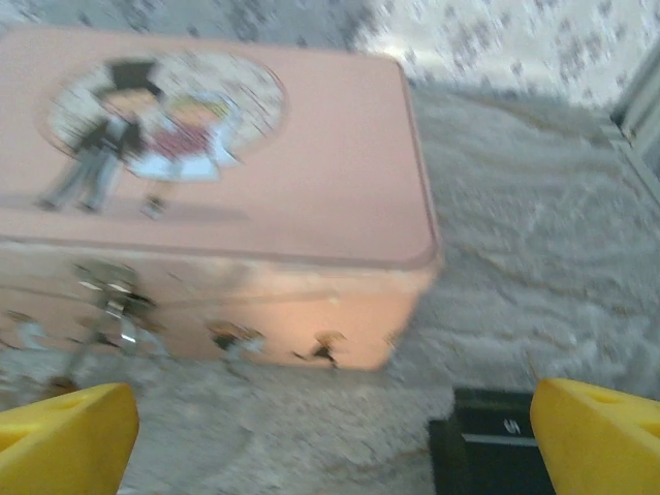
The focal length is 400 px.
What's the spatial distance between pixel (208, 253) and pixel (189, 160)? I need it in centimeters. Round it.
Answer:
5
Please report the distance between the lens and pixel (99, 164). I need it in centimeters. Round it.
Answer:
17
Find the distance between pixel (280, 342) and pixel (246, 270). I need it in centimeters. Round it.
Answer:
6
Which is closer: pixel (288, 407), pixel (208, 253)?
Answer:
pixel (208, 253)
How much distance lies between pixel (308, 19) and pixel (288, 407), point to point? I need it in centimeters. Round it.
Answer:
38
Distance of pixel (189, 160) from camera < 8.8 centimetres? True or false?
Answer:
false
